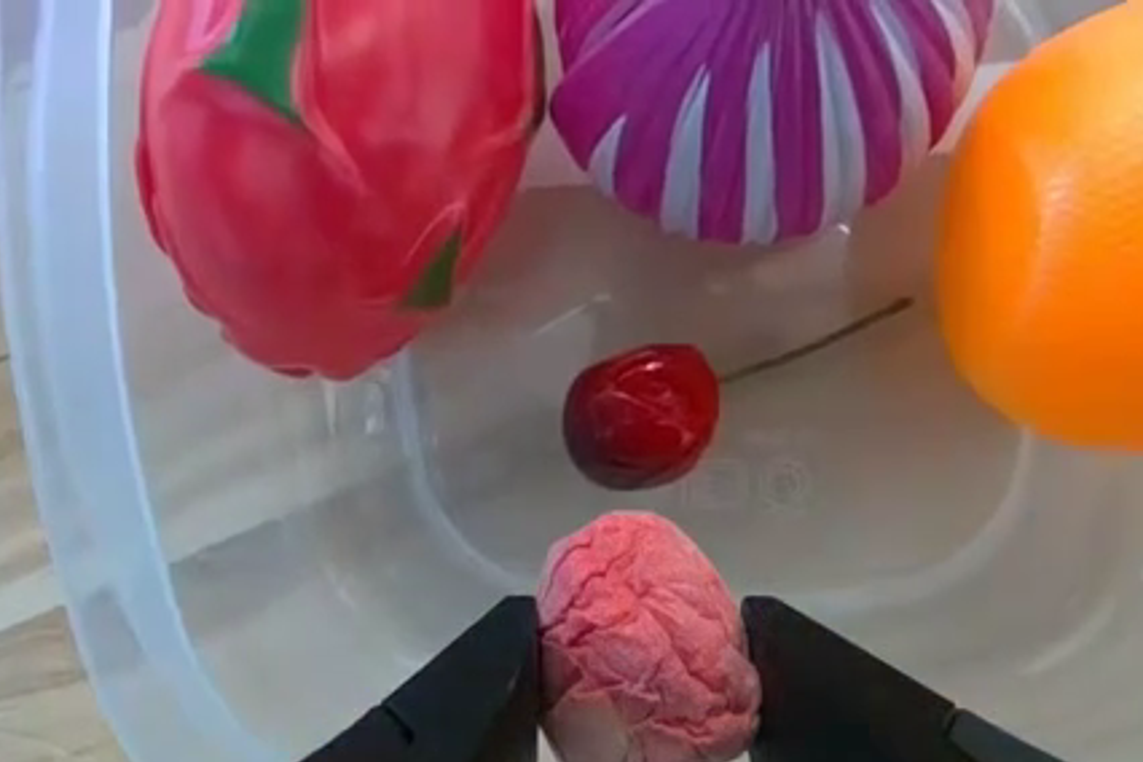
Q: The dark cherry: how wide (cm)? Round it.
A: Approx. 2 cm.
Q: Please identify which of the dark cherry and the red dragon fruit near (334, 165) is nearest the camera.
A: The red dragon fruit.
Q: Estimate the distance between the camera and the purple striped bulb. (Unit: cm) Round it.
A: Approx. 9 cm.
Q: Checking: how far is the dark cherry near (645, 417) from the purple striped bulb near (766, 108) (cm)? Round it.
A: Approx. 4 cm.
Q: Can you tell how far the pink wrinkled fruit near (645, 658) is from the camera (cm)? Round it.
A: Approx. 9 cm.
